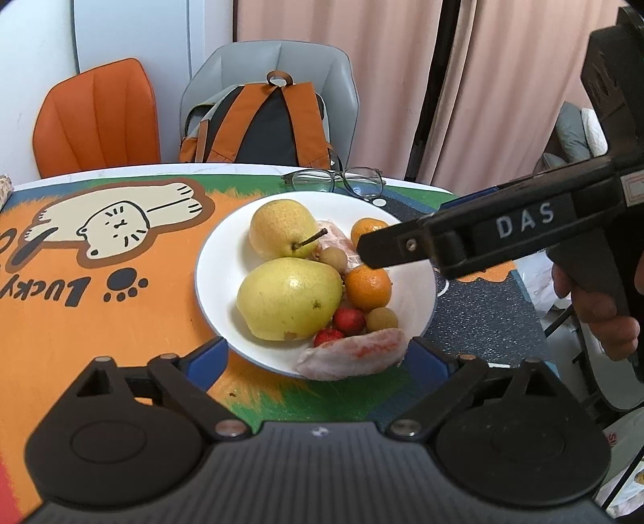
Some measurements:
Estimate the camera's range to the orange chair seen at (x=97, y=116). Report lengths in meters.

~0.705 m

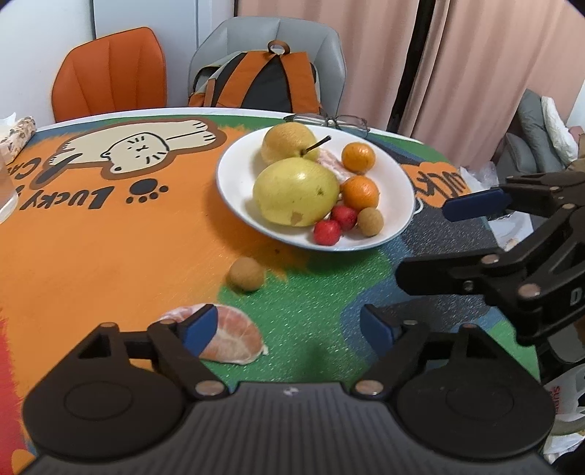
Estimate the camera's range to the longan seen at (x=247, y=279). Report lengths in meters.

~0.204 m

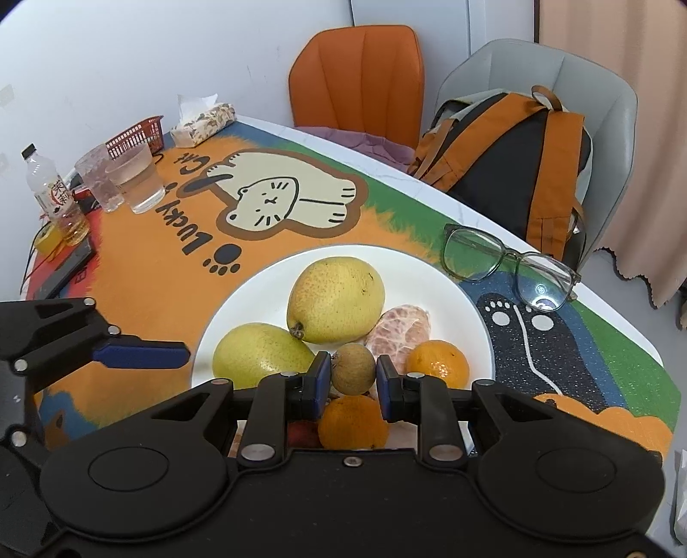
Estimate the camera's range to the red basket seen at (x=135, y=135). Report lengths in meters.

~0.644 m

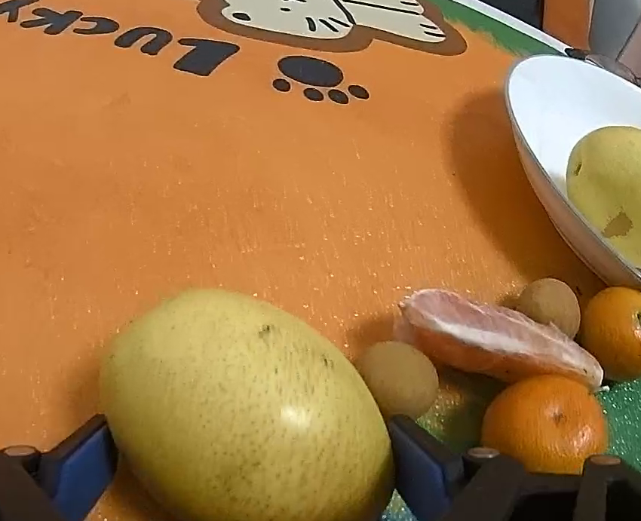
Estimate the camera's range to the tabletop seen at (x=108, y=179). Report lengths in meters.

~0.223 m

